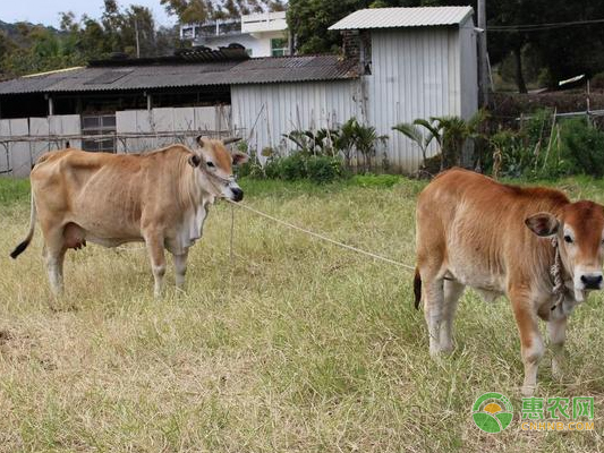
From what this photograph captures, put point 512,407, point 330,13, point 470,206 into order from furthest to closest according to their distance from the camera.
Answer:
point 330,13 → point 470,206 → point 512,407

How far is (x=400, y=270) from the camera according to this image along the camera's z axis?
7651 millimetres

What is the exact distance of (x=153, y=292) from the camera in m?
7.82

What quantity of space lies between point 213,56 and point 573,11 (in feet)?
40.6

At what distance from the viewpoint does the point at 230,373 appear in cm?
519

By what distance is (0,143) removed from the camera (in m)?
22.2

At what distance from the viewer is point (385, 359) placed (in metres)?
5.15

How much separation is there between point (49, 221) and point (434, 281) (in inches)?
174

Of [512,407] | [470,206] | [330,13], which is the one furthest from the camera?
[330,13]

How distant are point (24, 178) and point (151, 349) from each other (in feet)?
53.6

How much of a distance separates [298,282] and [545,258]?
3.13 m

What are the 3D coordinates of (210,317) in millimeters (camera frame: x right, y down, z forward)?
(-629, 625, 6282)

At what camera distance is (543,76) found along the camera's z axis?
37.1 m

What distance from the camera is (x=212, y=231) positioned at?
10.4 metres

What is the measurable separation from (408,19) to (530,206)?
1498 centimetres

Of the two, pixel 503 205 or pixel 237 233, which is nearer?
pixel 503 205

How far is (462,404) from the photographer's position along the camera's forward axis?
14.4 ft

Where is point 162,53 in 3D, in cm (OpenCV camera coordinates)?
(-678, -840, 4458)

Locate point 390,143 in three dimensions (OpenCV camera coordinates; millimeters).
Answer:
(1884, -1776, 19602)

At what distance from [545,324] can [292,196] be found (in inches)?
342

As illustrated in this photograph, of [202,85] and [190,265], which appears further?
[202,85]

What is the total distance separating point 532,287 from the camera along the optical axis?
184 inches

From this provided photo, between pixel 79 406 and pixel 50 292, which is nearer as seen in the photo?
pixel 79 406
